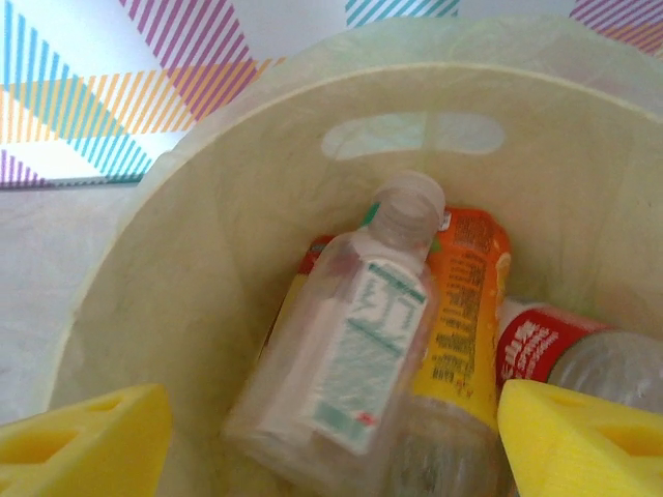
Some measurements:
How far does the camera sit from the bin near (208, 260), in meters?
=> 0.210 meters
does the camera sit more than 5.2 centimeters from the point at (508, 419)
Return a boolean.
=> true
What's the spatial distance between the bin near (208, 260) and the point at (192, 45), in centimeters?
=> 23.9 centimeters
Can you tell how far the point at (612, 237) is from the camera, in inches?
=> 7.6 inches
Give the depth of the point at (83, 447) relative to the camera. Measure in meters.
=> 0.064 meters
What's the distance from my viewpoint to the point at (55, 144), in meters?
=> 0.488 meters
